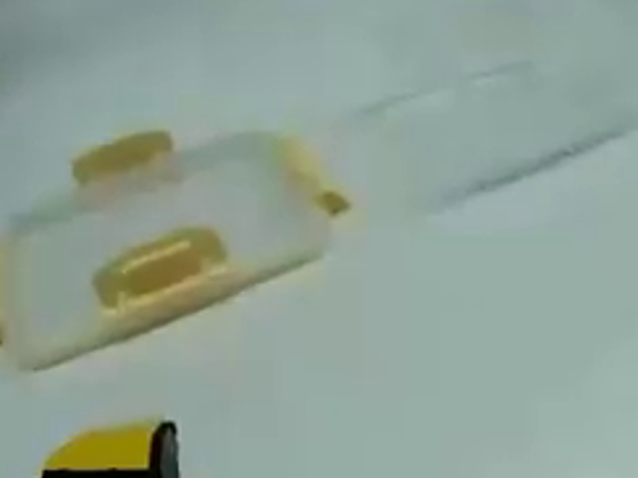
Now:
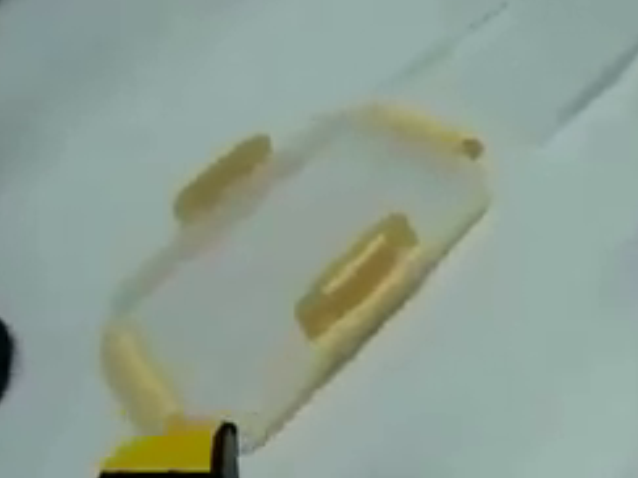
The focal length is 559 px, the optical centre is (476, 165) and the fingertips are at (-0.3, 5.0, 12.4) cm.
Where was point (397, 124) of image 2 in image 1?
[292, 160]
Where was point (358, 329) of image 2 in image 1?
[149, 314]
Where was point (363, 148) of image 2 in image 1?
[253, 171]
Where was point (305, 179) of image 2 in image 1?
[193, 182]
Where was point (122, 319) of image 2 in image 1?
[12, 238]
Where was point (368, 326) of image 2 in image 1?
[161, 316]
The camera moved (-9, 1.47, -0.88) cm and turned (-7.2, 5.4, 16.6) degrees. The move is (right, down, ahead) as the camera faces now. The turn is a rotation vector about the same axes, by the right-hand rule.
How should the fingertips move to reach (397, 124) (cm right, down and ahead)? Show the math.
In image 1: (292, 160)
Lens distortion: small
With the camera's turn undone = (292, 160) rotated by (7.2, -5.4, -16.6) degrees = (228, 152)
Disparity in x = 228 - 397 = -169 px
Pixels from centre = 228 - 476 = -248 px
Depth = (focal length * move right - pixels from centre * move ahead) / disparity = (559 * (-9) - (-248) * (-0.88)) / (-169) = (-5031 - 218.24) / (-169) = -5249.24 / (-169) = 31.1 cm
Right of the camera = (x - centre x) * depth / focal length = (397 - 476) * 31.1 / 559 = -4.4 cm
Down from the camera = (y - centre y) * depth / focal length = (124 - 165) * 31.1 / 559 = -2.3 cm
From the fingertips = (right, down, depth) - fingertips = (-4.4, -2.3, 31.1) - (-0.3, 5.0, 12.4) = (-4.1, -7.3, 18.7) cm
Between the fingers? no
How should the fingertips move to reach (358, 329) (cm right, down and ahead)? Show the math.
In image 1: (149, 314)
Lens distortion: too large to triangulate
Depth: about 20.1 cm
Right of the camera: about -4.4 cm
Down from the camera: about 6.2 cm
From the fingertips = (right, down, depth) - fingertips = (-4.4, 6.2, 20.1) - (-0.3, 5.0, 12.4) = (-4.1, 1.2, 7.7) cm
Between the fingers? no
